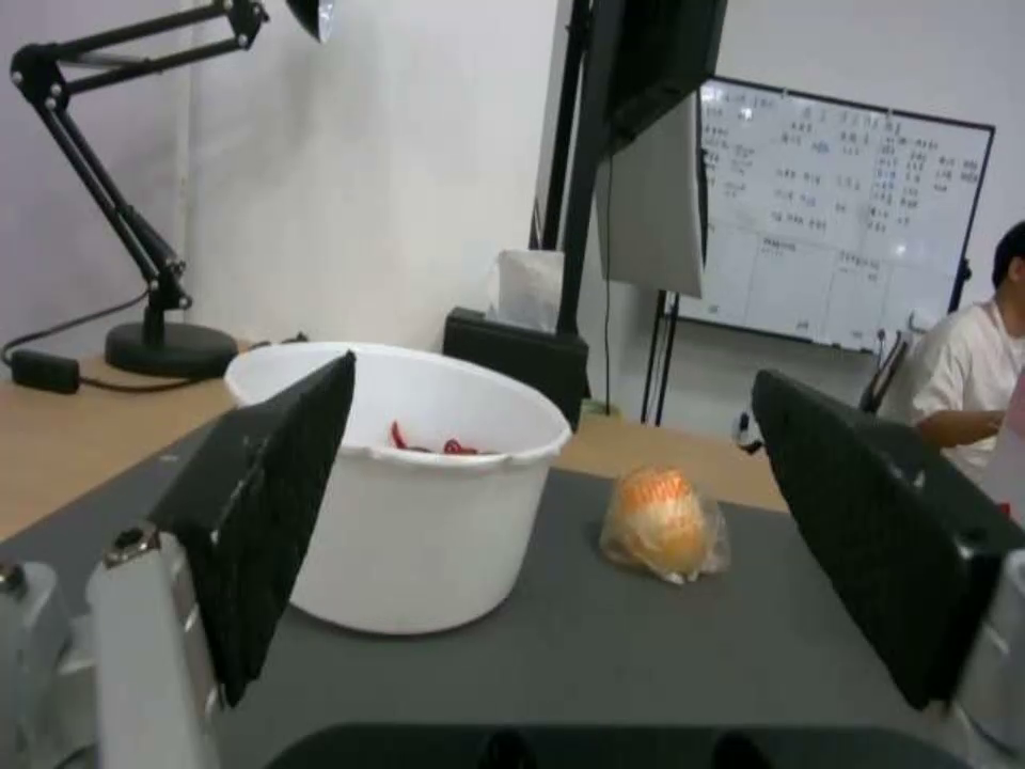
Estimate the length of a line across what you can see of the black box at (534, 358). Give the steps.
Physical size ≈ 20.3 cm
Edge pixels: (453, 311), (585, 388)
Size in pixels = √((585 − 453)² + (388 − 311)²) = 153 px
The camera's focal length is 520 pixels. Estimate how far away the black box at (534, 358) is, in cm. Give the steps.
Depth = focal length × physical size ÷ size in pixels = 520 × 20.3 ÷ 153 = 69.0 cm
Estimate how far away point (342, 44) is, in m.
0.78
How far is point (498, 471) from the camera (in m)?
0.29
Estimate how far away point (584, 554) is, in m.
0.43
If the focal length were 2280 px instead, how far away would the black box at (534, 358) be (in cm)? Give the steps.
Depth = focal length × physical size ÷ size in pixels = 2280 × 20.3 ÷ 153 = 302.5 cm
